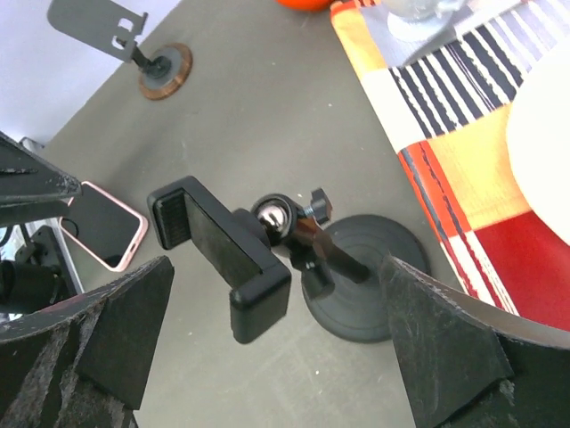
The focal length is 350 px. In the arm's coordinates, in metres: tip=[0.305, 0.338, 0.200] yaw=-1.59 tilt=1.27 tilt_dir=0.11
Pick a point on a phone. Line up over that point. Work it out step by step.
Phone: at (105, 226)
Going straight down, the gripper lands at: (276, 264)
Gap right in the picture ≈ -0.313 m
Gap up in the picture ≈ 0.116 m
Picture right, in the arm's axes = (cos(yaw), sin(yaw)) = (cos(-1.59), sin(-1.59)) = (-0.019, -1.000)
Picture up, in the arm's axes = (-sin(yaw), cos(yaw)) = (1.000, -0.019)
Move = gap right × picture right + gap up × picture up = -0.313 × (-0.019, -1.000) + 0.116 × (1.000, -0.019) = (0.122, 0.311) m
Target = tip + move = (0.305, 0.338) + (0.122, 0.311) = (0.427, 0.649) m
Distance to move = √(0.122² + 0.311²) = 0.334 m
Lined up already (within 0.02 m)? 0.334 ≥ 0.02, so no
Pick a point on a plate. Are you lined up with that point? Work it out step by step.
Plate: at (539, 120)
Going straight down, the gripper lands at: (276, 264)
Gap right in the picture ≈ 0.158 m
Gap up in the picture ≈ 0.128 m
Picture right, in the arm's axes = (cos(yaw), sin(yaw)) = (cos(-1.59), sin(-1.59)) = (-0.019, -1.000)
Picture up, in the arm's axes = (-sin(yaw), cos(yaw)) = (1.000, -0.019)
Move = gap right × picture right + gap up × picture up = 0.158 × (-0.019, -1.000) + 0.128 × (1.000, -0.019) = (0.125, -0.160) m
Target = tip + move = (0.305, 0.338) + (0.125, -0.160) = (0.430, 0.178) m
Distance to move = √(0.125² + (-0.160)²) = 0.203 m
Lined up (within 0.02 m)? 0.203 ≥ 0.02, so no
